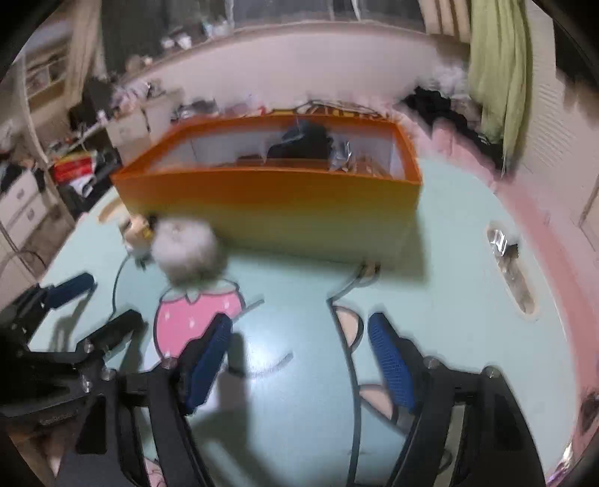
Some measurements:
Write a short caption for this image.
A robot gripper reaches over a cartoon-printed table with an open box on it.
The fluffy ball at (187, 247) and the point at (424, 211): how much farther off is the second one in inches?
2.1 in
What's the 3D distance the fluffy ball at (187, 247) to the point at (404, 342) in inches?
5.4 in
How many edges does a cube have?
Twelve edges
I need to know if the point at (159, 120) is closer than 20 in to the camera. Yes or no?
no
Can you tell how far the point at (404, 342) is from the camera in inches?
3.3 in
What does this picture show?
It shows black gripper fingers with blue pads over a pale blue-green table printed with cartoon drawings, with an open orange and yellow box and a fluffy pale ball on it.
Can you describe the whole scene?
A pale table decorated with a pink strawberry and other line drawings holds an open box with dark and shiny things inside, and a fluffy ball sits in front of it. Black gripper parts with blue pads reach in from the bottom and left. Behind the table is a cluttered room with drawers, piled fabric and a light green cloth hanging on the right.
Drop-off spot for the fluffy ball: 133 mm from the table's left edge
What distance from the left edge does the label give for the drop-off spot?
The label gives 133 mm.
